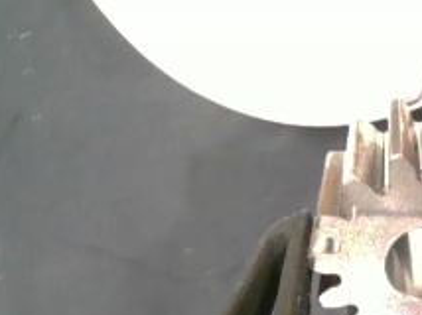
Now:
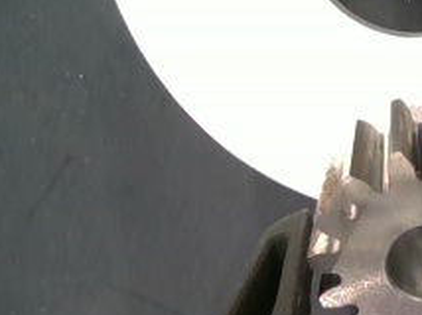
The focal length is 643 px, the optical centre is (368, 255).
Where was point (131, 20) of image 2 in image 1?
out of view
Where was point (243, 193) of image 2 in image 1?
[189, 134]
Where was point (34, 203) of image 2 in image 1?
out of view
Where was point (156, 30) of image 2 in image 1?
out of view
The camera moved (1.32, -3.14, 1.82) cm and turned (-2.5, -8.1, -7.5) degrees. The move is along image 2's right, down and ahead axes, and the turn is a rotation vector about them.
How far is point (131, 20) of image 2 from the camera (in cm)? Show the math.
In image 1: out of view, so can't triangulate
Depth ≈ 14.3 cm
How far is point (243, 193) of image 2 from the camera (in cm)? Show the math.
In image 1: (189, 134)
Lens distortion: small
With the camera's turn undone = (189, 134) rotated by (2.5, 8.1, 7.5) degrees = (301, 92)
Disparity in y = 92 − 193 = -101 px
Pixels from centre = 92 − 255 = -163 px
Depth = (focal length × move down − pixels from centre × move ahead) / disparity = (643 × (-3.14) − (-163) × 1.82) / (-101) = (-2019.02 − (-296.66)) / (-101) = -1722.36 / (-101) = 17.1 cm
